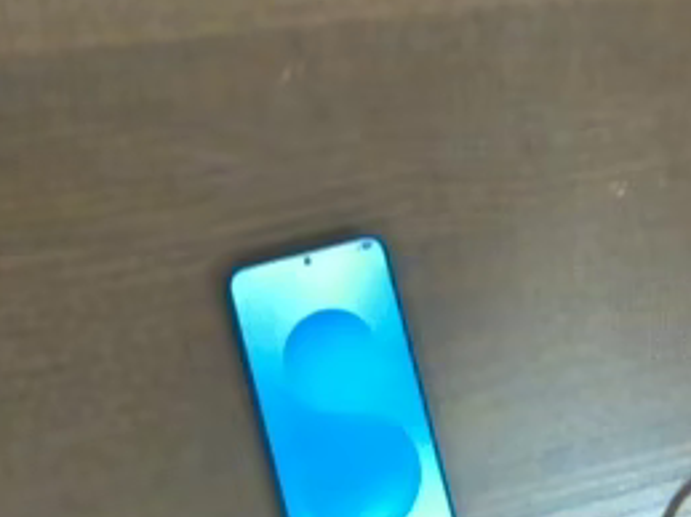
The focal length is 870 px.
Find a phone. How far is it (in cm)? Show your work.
Position in the image: (340, 398)
Edge pixels: (267, 448), (425, 408)
Size in pixels = √((425 - 267)² + (448 - 408)²) = 163 px
True size ≈ 7.4 cm
Depth = focal length × true size / size in pixels = 870 × 7.4 / 163 = 39.5 cm
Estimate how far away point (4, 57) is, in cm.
36.3
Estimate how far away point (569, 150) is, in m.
0.446
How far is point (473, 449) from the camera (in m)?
0.411
